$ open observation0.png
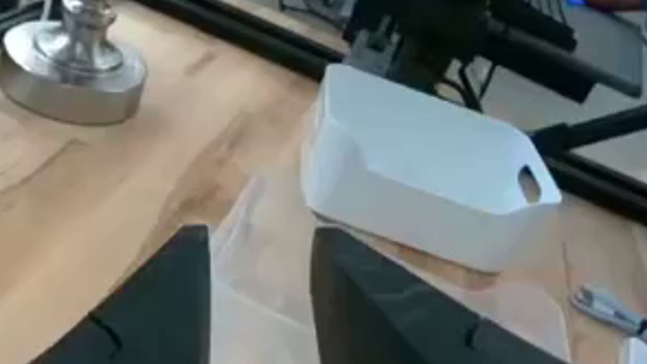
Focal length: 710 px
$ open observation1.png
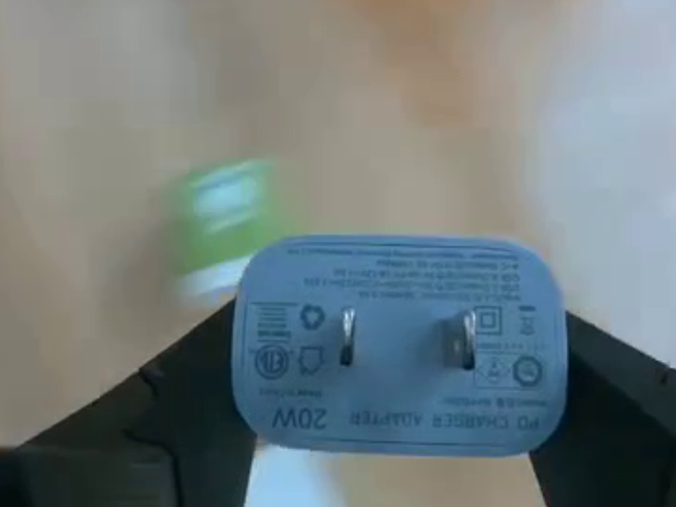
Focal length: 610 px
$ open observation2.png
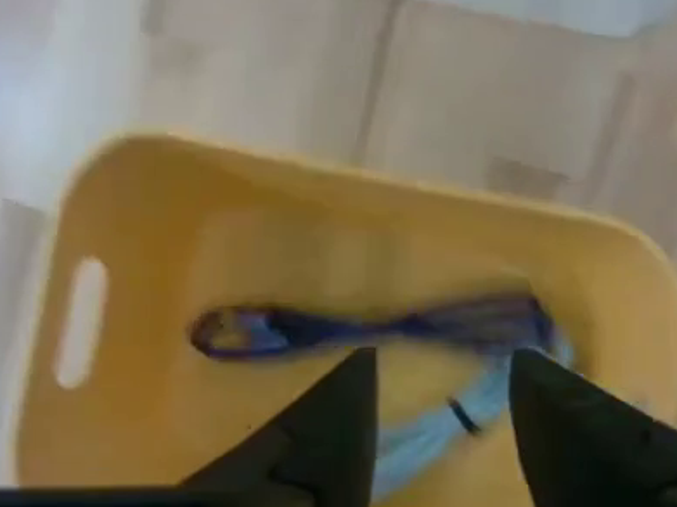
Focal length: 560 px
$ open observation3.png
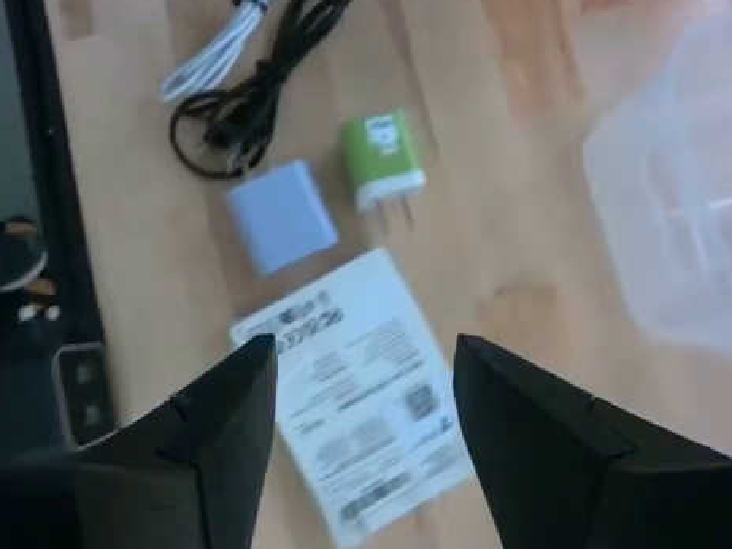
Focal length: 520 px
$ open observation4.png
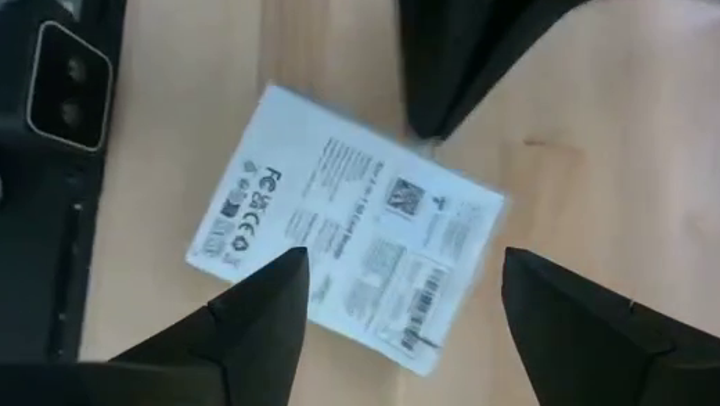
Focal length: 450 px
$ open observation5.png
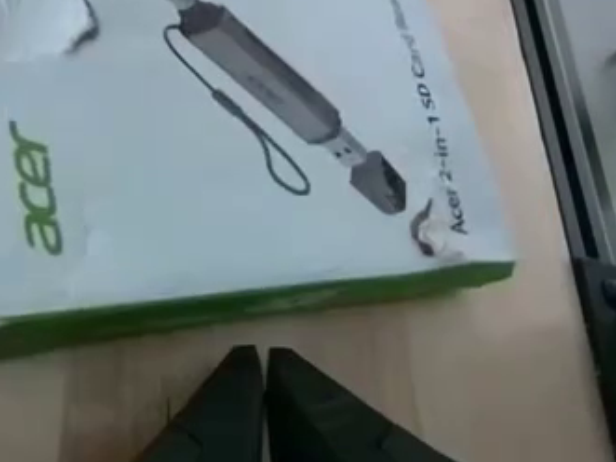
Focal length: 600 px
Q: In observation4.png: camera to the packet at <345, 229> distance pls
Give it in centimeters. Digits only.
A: 18.4
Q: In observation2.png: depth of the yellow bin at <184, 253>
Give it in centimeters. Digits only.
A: 25.3
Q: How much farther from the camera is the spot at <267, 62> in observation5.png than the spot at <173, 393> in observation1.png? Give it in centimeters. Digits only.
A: 5.7
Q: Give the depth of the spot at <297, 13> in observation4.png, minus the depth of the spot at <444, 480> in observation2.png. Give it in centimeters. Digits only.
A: -3.2
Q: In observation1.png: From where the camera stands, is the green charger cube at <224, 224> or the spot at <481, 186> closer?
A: green charger cube at <224, 224>
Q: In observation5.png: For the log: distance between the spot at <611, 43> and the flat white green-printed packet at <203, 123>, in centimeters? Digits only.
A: 283.7
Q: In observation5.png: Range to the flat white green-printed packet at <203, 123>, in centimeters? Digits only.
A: 11.0
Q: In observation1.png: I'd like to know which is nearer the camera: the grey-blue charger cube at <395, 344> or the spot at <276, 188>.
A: grey-blue charger cube at <395, 344>
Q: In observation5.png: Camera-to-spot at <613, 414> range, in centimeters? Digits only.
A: 16.4
